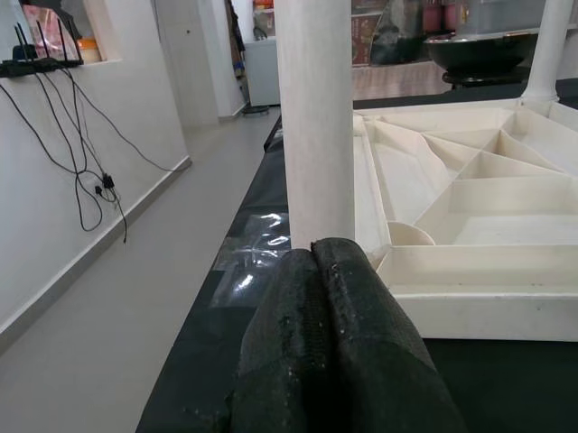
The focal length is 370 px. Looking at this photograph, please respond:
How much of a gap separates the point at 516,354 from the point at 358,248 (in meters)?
0.174

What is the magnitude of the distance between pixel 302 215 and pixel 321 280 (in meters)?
0.070

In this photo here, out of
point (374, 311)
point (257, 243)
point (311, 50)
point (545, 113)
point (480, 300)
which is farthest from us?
point (545, 113)

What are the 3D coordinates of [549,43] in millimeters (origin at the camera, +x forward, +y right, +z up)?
(565, 386, 261)

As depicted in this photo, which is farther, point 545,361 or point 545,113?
point 545,113

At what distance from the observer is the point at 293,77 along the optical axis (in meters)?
0.133

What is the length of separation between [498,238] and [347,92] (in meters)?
0.224

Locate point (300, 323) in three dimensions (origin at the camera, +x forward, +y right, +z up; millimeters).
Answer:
(64, 1, -19)

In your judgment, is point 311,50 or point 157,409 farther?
point 157,409

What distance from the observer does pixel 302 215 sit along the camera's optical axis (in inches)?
5.74

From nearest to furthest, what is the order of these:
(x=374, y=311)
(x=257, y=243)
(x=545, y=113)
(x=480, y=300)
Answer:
(x=374, y=311) < (x=480, y=300) < (x=257, y=243) < (x=545, y=113)

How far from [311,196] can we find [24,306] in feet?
5.181

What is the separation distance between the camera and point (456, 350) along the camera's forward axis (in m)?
0.213

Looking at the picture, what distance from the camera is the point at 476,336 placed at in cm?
21.5

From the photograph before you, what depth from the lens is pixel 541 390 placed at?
0.625 feet

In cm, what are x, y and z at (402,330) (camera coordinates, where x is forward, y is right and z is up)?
(6.4, 1.8, -2.0)

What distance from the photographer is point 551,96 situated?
1.866ft

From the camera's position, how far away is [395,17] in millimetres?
1367

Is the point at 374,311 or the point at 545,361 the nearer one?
the point at 374,311

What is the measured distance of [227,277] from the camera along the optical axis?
317 millimetres

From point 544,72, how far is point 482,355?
546mm

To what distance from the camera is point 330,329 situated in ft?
0.215
